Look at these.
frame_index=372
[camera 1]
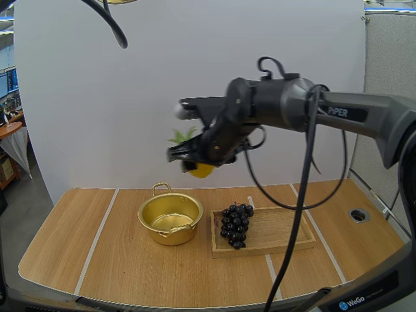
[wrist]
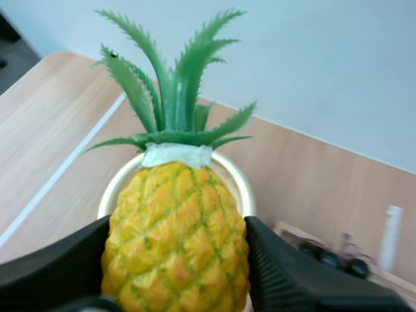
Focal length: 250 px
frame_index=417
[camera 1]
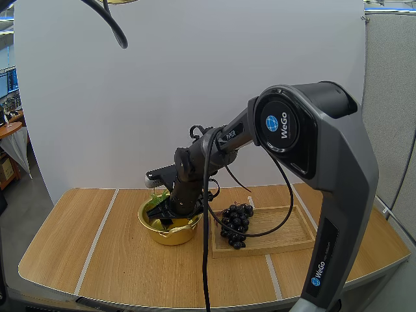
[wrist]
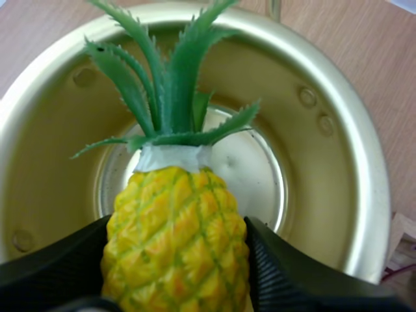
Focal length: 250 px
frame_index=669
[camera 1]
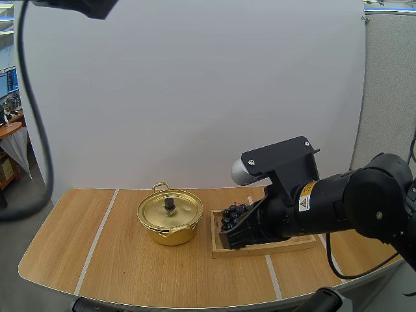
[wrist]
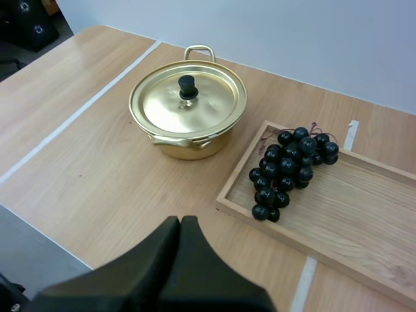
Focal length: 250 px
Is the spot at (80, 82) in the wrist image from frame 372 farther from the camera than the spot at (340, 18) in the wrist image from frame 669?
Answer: yep
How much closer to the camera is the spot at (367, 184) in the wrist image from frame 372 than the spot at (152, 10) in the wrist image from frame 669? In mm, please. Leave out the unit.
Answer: 198
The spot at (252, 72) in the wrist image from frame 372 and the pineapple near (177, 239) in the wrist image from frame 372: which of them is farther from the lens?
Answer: spot at (252, 72) in the wrist image from frame 372
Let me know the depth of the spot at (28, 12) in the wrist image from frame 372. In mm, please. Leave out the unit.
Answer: 485
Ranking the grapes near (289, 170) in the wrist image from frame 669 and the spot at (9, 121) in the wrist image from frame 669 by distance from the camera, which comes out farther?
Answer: spot at (9, 121) in the wrist image from frame 669
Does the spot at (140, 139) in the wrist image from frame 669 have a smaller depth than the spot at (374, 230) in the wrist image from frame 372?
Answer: nope
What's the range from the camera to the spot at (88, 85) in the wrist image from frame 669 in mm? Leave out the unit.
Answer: 510
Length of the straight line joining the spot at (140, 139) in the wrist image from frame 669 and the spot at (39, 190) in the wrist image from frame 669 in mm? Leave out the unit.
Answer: 166
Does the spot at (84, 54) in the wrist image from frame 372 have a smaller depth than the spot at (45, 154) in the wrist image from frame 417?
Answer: nope
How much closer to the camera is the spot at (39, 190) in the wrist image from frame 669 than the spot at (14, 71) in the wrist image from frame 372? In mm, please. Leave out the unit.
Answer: 1346
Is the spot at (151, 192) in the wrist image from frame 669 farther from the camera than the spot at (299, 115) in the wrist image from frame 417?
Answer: yep
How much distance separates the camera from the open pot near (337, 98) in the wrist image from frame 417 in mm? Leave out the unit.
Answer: 100
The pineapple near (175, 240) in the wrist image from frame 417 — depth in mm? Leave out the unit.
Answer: 78
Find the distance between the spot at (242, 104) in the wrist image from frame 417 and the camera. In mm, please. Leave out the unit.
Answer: 158
